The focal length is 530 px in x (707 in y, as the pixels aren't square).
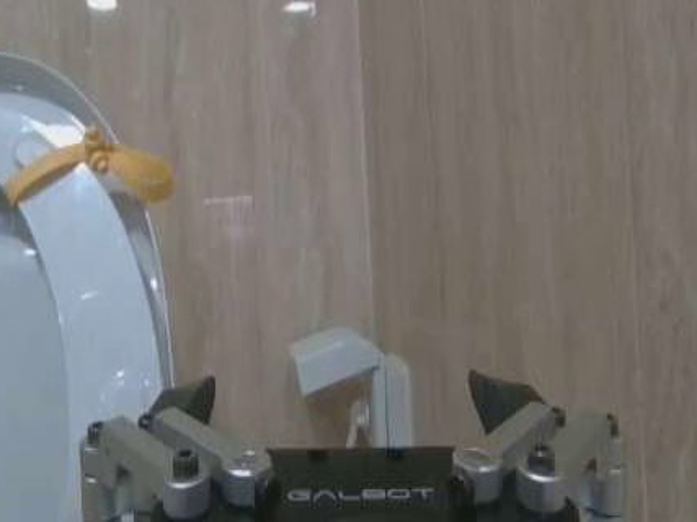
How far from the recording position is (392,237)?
70.4cm

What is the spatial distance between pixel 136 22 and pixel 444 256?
1.719 feet

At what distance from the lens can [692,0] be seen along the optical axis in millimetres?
268

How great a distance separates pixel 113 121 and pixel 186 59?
12.5 centimetres

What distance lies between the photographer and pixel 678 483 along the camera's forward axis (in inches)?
11.39

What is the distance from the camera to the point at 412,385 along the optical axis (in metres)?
0.635

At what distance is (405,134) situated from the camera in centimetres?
65.0

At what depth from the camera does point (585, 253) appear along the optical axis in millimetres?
352

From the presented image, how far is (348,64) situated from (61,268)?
1.616ft

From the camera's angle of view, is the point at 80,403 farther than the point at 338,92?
No

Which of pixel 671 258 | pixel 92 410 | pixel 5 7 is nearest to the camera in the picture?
pixel 671 258

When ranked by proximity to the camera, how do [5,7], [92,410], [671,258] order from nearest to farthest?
[671,258]
[92,410]
[5,7]

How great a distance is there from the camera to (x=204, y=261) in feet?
2.450

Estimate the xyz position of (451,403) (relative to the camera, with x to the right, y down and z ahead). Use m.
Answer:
(0.108, 0.113, 0.576)

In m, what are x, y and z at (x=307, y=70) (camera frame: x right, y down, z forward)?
(-0.064, -0.218, 0.798)

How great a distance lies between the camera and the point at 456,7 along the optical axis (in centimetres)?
51.5

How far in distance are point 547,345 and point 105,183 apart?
401 mm

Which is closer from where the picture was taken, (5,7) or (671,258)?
(671,258)

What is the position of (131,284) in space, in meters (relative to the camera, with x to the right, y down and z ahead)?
(-0.196, 0.015, 0.467)

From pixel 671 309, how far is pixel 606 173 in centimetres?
7.5

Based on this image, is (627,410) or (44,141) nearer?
(627,410)

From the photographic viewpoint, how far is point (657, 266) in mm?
296

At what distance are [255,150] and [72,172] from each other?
1.055ft
